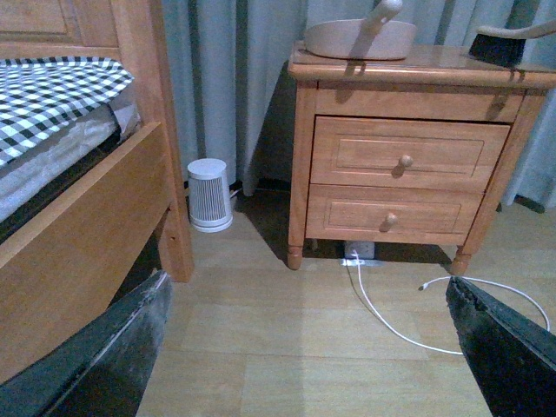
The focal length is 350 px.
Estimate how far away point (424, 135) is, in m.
0.691
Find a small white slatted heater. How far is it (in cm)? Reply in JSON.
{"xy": [211, 216], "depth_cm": 98.5}
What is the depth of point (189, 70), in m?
1.006
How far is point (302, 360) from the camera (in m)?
0.685
